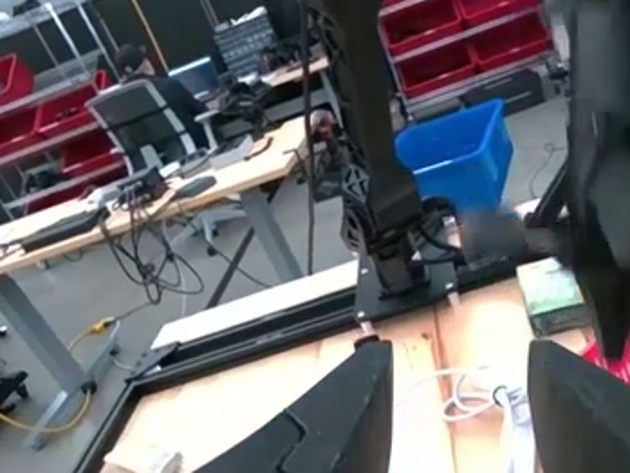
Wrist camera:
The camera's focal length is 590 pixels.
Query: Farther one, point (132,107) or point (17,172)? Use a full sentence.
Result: Of point (132,107) and point (17,172), the camera is farther from point (17,172).
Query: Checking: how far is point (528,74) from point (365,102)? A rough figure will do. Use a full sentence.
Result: As the crow flies, point (528,74) to point (365,102) is 13 ft.
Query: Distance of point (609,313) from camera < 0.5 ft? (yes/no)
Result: no
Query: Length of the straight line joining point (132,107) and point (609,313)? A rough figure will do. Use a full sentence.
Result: The distance separating point (132,107) and point (609,313) is roughly 12 ft.
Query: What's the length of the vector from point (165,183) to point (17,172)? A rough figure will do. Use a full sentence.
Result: The estimated distance from point (17,172) to point (165,183) is 11 ft.
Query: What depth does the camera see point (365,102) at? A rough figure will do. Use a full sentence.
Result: The camera is separated from point (365,102) by 2 ft.
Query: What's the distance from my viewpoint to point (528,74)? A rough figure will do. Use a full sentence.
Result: The distance from the camera to point (528,74) is 13 ft.
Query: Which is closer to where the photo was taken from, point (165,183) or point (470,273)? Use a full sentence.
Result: Of the two, point (165,183) and point (470,273), the one nearest the camera is point (470,273).
